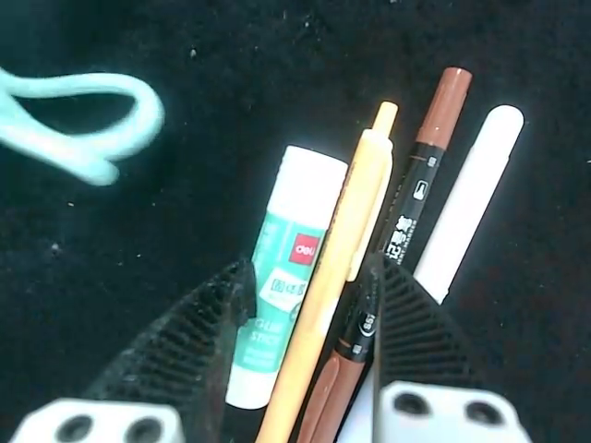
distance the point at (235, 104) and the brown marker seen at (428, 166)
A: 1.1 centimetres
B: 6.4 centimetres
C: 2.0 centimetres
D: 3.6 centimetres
B
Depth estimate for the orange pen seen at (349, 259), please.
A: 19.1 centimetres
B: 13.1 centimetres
B
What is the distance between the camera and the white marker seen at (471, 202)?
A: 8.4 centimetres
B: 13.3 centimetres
B
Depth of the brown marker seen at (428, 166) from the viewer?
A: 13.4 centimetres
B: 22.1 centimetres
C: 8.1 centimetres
A
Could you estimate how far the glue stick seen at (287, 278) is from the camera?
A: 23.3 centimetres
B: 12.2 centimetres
B
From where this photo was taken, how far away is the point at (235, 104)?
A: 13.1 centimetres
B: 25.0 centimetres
A
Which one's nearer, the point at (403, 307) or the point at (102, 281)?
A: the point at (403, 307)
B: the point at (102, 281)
A
